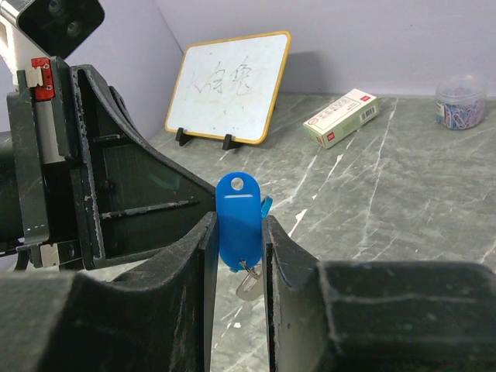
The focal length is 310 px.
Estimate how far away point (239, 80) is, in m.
0.595
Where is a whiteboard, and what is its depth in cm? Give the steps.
Position in the image: (228, 83)
Opposite edges: (213, 137), (239, 38)
Size in pixels = sqrt((239 - 213)^2 + (137 - 38)^2) = 102 px
Actual size: about 21.1 cm
Depth = focal length * actual size / size in pixels = 310 * 21.1 / 102 = 64.1 cm
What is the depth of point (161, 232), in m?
0.158
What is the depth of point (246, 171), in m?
0.536
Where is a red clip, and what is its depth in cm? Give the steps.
Position in the image: (45, 92)
Opposite edges: (40, 57), (45, 99)
Size in pixels = sqrt((45 - 40)^2 + (99 - 57)^2) = 42 px
Actual size: about 2.0 cm
Depth = focal length * actual size / size in pixels = 310 * 2.0 / 42 = 14.8 cm
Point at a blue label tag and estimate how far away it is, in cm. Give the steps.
Position in the image: (238, 204)
Opposite edges: (237, 172), (243, 261)
Size in pixels = sqrt((243 - 237)^2 + (261 - 172)^2) = 89 px
Actual size: about 4.4 cm
Depth = focal length * actual size / size in pixels = 310 * 4.4 / 89 = 15.3 cm
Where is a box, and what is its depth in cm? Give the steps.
Position in the image: (357, 108)
Opposite edges: (311, 138), (374, 96)
Size in pixels = sqrt((374 - 311)^2 + (138 - 96)^2) = 76 px
Actual size: about 11.8 cm
Depth = focal length * actual size / size in pixels = 310 * 11.8 / 76 = 48.1 cm
